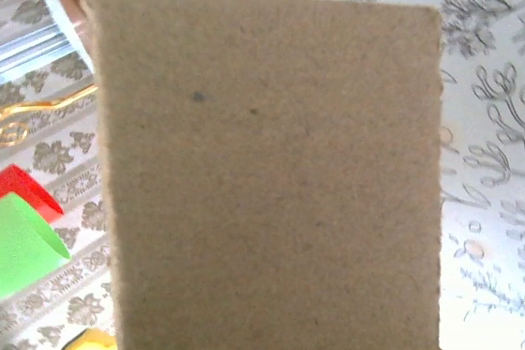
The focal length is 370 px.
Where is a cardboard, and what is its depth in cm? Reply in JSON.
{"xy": [269, 129], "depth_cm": 4.4}
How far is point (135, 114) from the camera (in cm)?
4.1
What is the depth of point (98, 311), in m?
0.740
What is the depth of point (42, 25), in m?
0.669
